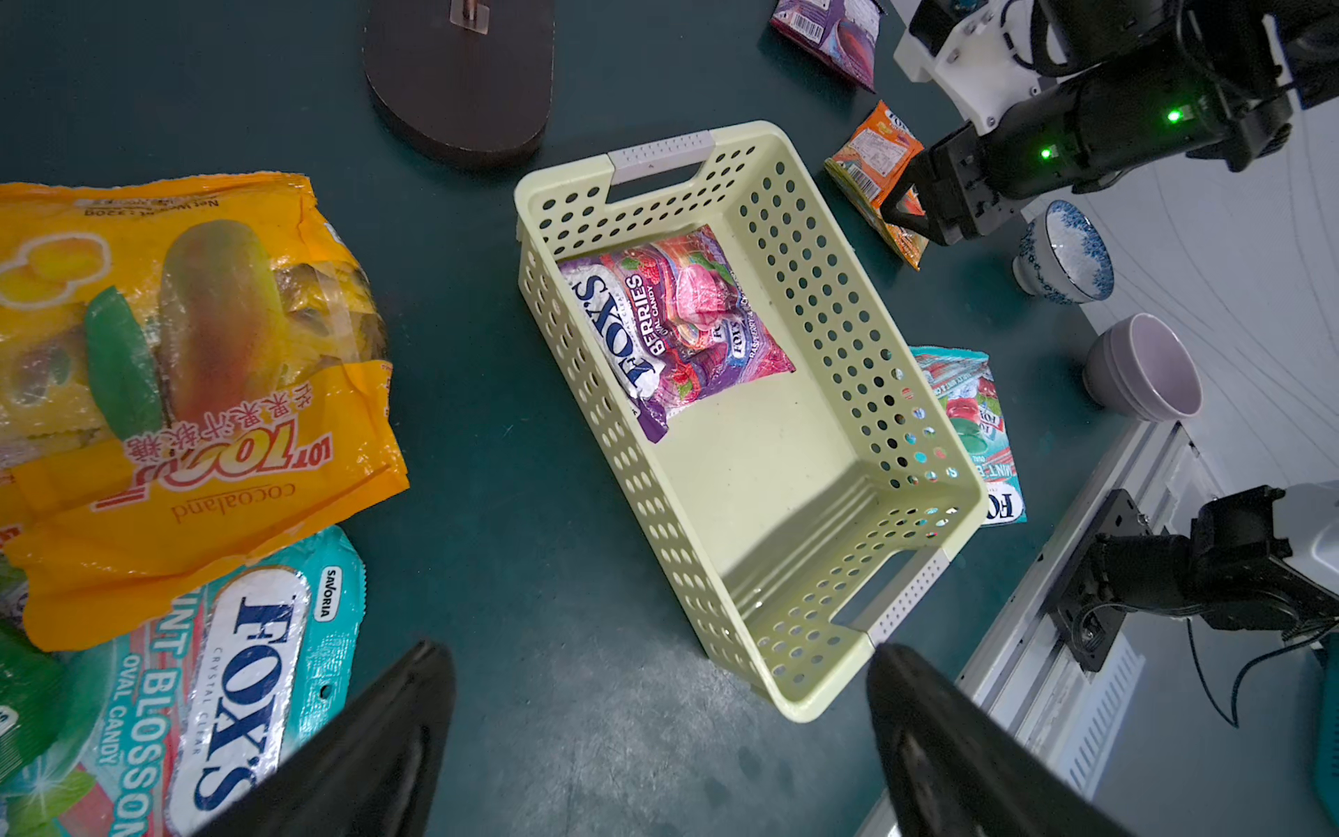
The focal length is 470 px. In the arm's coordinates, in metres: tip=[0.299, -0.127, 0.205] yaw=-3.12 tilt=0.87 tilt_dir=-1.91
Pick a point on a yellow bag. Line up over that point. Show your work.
Yellow bag: pixel (197, 437)
Spot straight below the gripper: (531, 609)
Offset right in the image ≈ -0.149 m
Offset up in the image ≈ 0.068 m
Image right, in the arm's axes = (cos(yaw), sin(yaw)) = (cos(-3.12), sin(-3.12)) = (-1.000, -0.022)
Image up, in the arm's axes = (-sin(yaw), cos(yaw)) = (0.022, -1.000)
Move = offset right * image right + offset up * image up = -0.149 * (-1.000, -0.022) + 0.068 * (0.022, -1.000) = (0.150, -0.065) m
New position = tip + move = (0.299, -0.127) + (0.150, -0.065) = (0.449, -0.192) m
Distance to move = sqrt(0.150^2 + (-0.065)^2) = 0.163 m
Lined up to begin with (within 0.02 m)? 0.163 >= 0.02, so no
